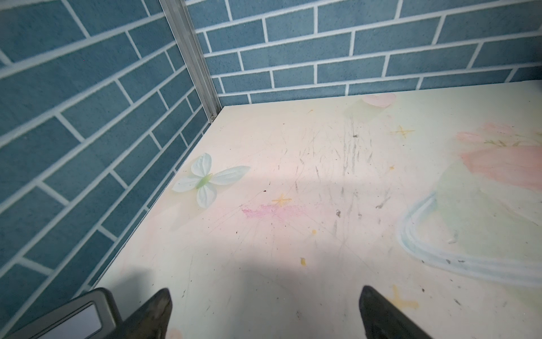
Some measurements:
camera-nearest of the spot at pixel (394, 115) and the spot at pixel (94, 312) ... the spot at pixel (94, 312)
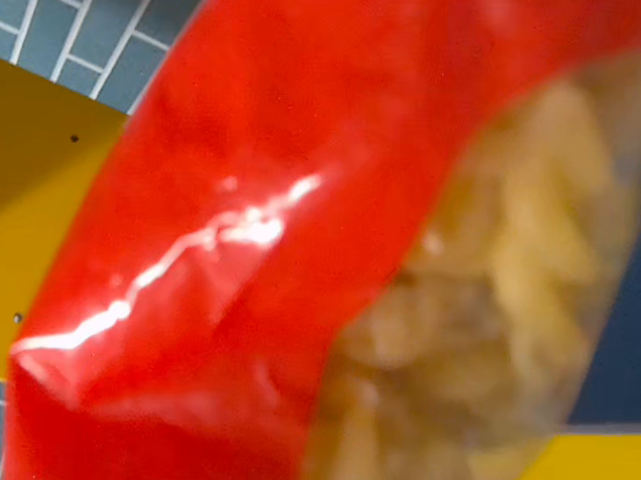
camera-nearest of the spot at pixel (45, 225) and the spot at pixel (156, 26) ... the spot at pixel (45, 225)
